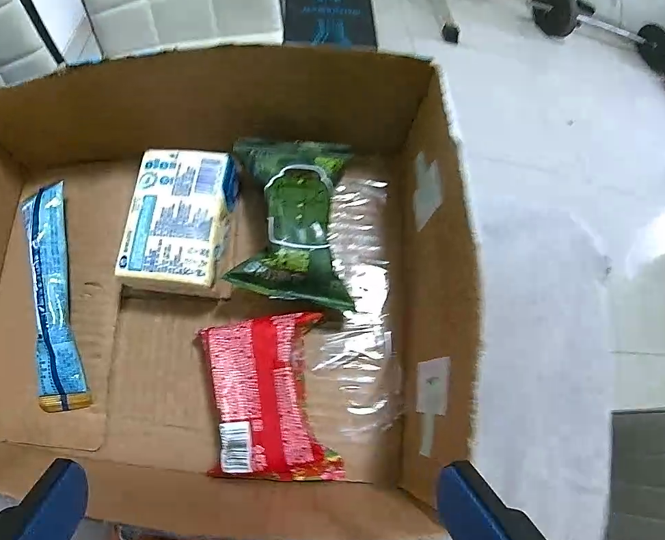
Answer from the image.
how far away is pixel (169, 240) from the camera in this shot
In m, please.

0.231

Locate a green pouch with one point.

(296, 223)

Do you see a blue sachet anywhere?

Yes.

Estimate the distance between the camera and pixel (184, 262). In m, please.

0.229

Quick one: depth of the cream pack (m)?

0.234

